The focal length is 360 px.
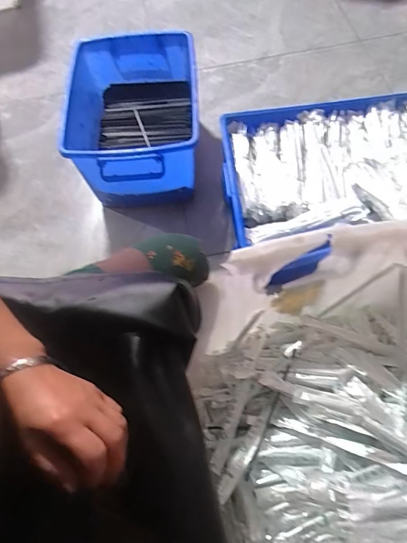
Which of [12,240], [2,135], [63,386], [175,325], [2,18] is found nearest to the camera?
[63,386]

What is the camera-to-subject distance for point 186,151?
0.878 meters

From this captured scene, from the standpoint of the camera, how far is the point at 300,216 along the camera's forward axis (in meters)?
0.830

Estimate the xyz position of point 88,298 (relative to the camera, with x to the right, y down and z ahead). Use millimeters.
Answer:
(-137, 33, 425)

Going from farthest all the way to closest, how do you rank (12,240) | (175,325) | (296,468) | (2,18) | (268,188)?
(2,18) → (12,240) → (268,188) → (296,468) → (175,325)

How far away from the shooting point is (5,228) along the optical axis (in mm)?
1084

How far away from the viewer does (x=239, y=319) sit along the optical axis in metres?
0.685

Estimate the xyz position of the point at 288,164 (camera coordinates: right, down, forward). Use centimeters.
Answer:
(21.3, -27.0, 89.8)

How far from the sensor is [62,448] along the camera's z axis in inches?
13.22

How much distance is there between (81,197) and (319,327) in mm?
798

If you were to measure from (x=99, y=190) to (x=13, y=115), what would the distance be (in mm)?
581

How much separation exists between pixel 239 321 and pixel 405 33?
1.384 metres

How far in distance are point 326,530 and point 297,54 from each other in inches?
56.37

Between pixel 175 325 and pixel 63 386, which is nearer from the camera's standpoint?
pixel 63 386

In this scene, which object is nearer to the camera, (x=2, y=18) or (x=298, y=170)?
(x=298, y=170)

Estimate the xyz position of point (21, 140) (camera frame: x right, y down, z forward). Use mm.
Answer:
(-624, -448, 1223)

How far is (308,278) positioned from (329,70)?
3.433 feet

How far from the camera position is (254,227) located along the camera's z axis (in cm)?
81.2

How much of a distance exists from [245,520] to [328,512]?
0.131m

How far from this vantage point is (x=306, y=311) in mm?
735

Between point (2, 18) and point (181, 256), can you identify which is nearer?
point (181, 256)

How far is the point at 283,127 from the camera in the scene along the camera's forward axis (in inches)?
35.95

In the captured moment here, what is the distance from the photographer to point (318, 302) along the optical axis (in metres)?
0.716
